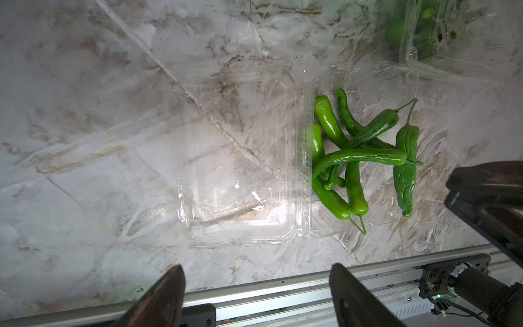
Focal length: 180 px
The forward distance from the fingertips along the tool axis to the container seen at (378,86) is 8.3 in.
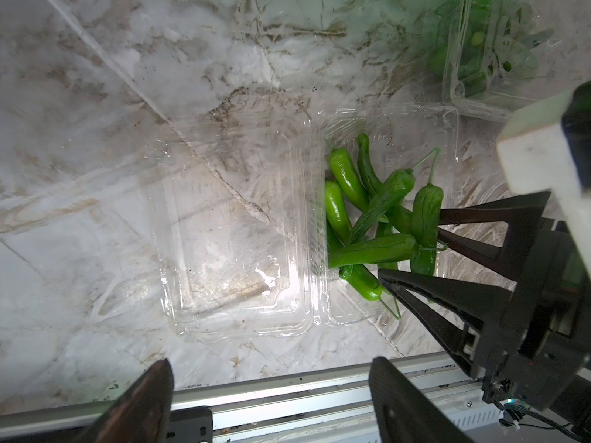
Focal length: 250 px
The forward distance from the fingertips along the tool axis to the container seen at (406,130) is 8.6 in.
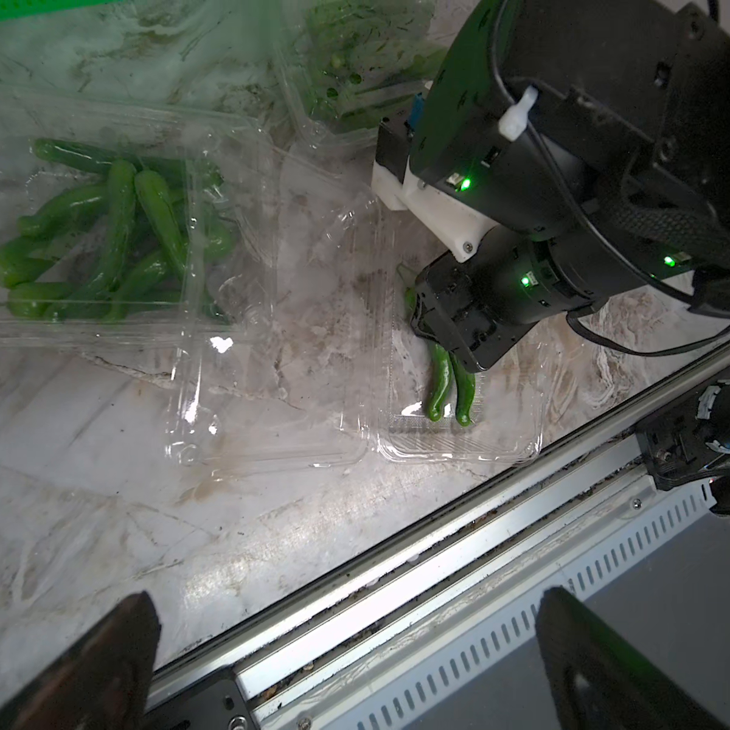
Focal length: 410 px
The forward distance from the fingertips along the tool axis to the small green pepper seen at (70,214) is 8.1 in.
